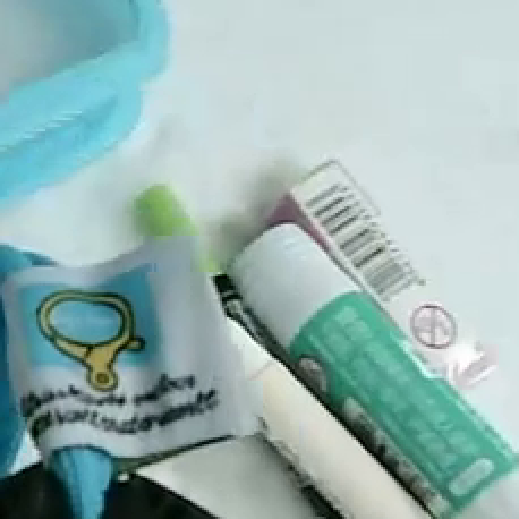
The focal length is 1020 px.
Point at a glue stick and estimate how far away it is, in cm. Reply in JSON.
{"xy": [341, 343], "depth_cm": 20.5}
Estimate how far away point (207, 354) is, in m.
0.138
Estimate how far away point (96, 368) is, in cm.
14.0
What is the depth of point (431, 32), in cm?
26.5
